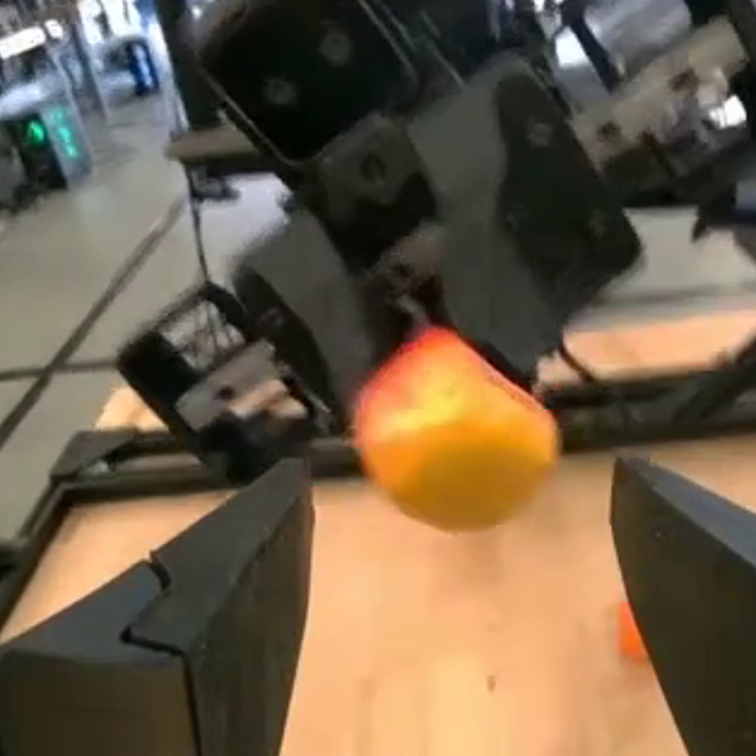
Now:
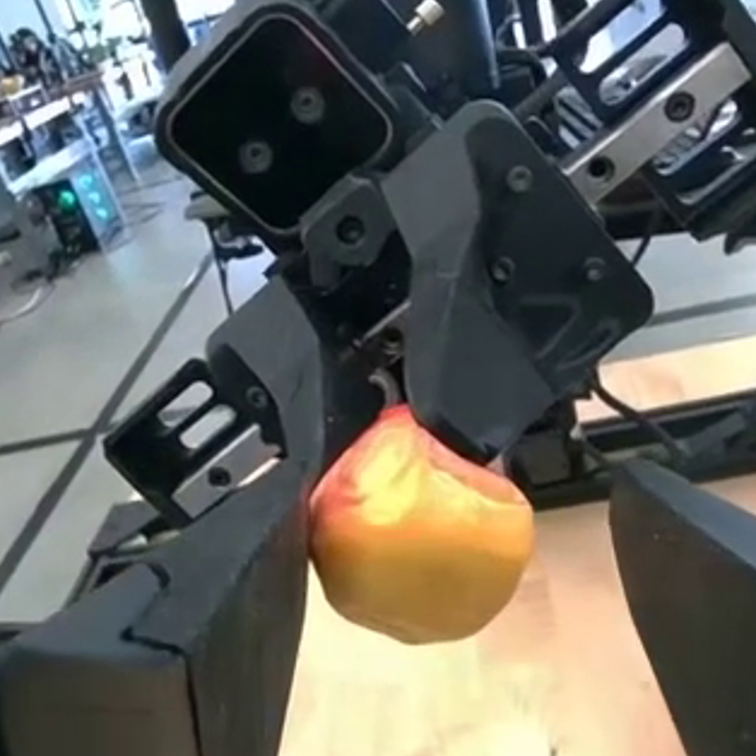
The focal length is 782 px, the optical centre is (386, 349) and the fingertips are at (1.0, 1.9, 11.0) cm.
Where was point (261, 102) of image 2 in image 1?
[291, 39]
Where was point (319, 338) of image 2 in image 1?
[343, 265]
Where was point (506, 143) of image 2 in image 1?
[528, 98]
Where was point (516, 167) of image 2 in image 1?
[537, 123]
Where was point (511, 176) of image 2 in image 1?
[532, 131]
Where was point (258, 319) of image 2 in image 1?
[284, 243]
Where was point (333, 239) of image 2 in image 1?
[356, 176]
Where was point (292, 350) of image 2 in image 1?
[318, 274]
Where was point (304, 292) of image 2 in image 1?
[325, 223]
